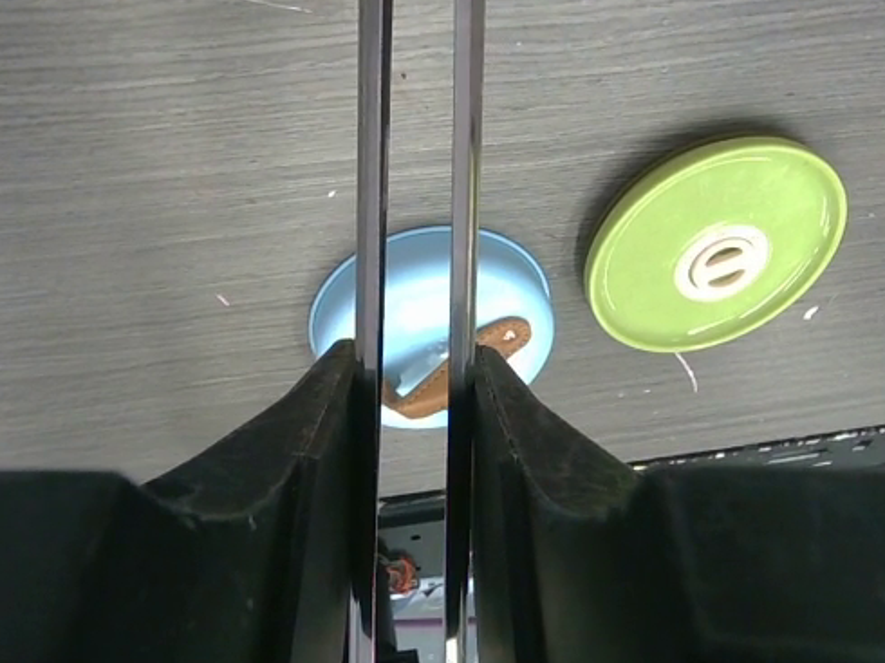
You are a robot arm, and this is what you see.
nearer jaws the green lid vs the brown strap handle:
the brown strap handle
